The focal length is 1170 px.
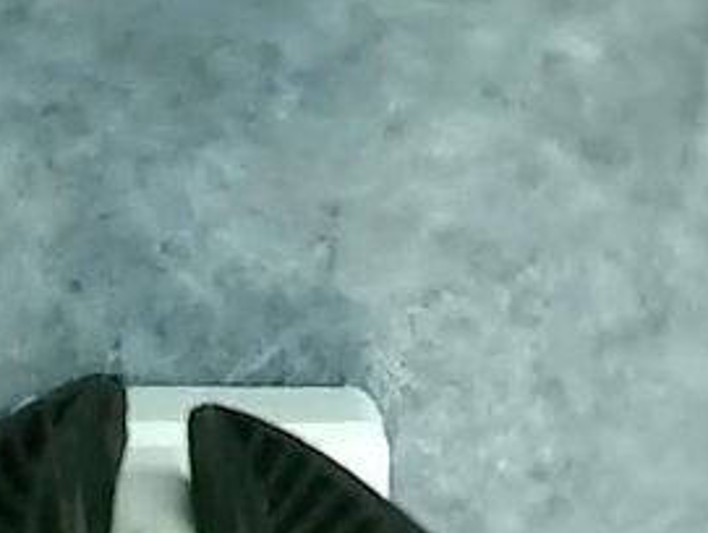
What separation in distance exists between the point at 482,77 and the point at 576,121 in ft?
0.040

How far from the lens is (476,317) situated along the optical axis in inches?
5.62

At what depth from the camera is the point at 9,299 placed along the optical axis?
0.136 metres

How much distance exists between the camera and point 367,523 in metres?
0.105

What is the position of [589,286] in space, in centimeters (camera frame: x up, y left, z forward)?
(-0.2, -2.8, 14.3)

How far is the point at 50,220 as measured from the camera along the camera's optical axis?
0.439 ft

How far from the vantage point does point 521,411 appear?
14.7cm

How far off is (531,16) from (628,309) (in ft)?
0.122

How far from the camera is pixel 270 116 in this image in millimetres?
133

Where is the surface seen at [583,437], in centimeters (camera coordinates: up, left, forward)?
(-2.1, -2.8, 14.9)

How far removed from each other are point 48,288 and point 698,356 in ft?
0.257

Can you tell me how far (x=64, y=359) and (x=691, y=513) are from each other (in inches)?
3.14

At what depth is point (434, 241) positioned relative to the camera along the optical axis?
14.0 cm

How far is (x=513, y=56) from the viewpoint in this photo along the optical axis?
0.135m

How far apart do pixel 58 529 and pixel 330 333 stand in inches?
1.81

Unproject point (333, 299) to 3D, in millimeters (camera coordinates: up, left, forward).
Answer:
(-4, 2, 140)

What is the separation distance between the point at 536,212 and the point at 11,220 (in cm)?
6.1

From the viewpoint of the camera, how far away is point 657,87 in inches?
5.41
